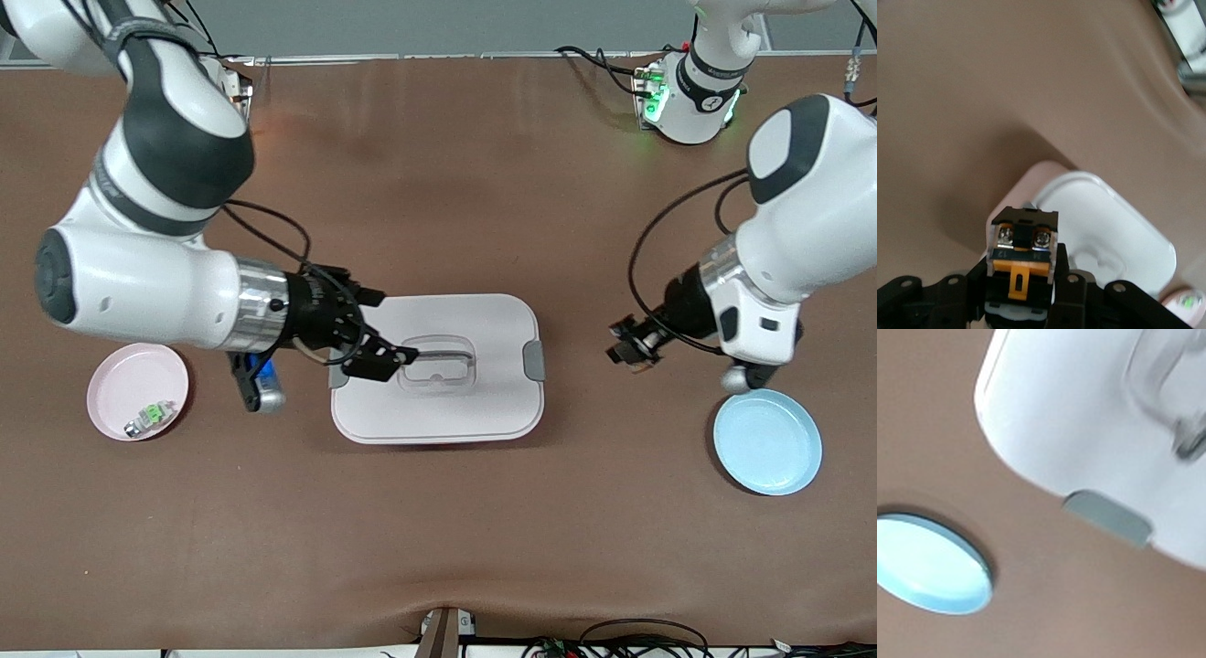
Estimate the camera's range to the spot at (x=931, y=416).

66.9 centimeters

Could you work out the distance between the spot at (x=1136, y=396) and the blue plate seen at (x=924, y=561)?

54.8 centimeters

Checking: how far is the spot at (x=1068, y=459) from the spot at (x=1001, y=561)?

40.3 centimeters

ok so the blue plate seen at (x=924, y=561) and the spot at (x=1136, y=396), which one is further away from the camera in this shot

the blue plate seen at (x=924, y=561)

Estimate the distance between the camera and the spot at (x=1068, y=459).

42.7 centimeters

